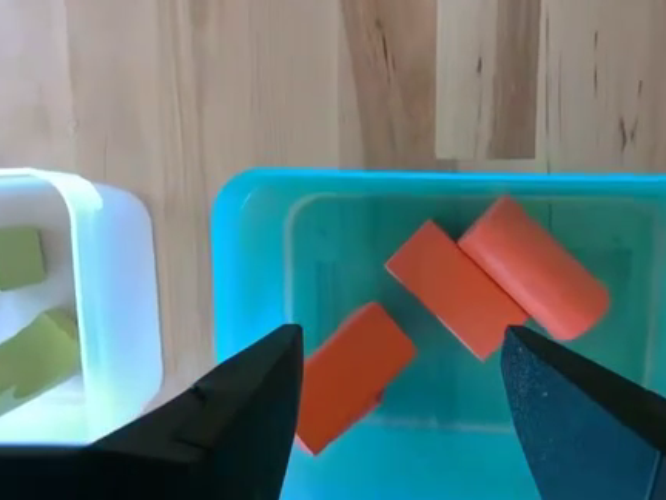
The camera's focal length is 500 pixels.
<question>Depth of the surface at <11, 315> from the viewer?
[1] 277mm
[2] 157mm</question>
<answer>1</answer>
<question>What is the depth value of the surface at <367, 13>?
[1] 348mm
[2] 226mm</question>
<answer>2</answer>
<question>What distance is the surface at <577, 159> from the camera at?
[1] 1021mm
[2] 98mm
[3] 468mm
[4] 215mm</question>
<answer>4</answer>
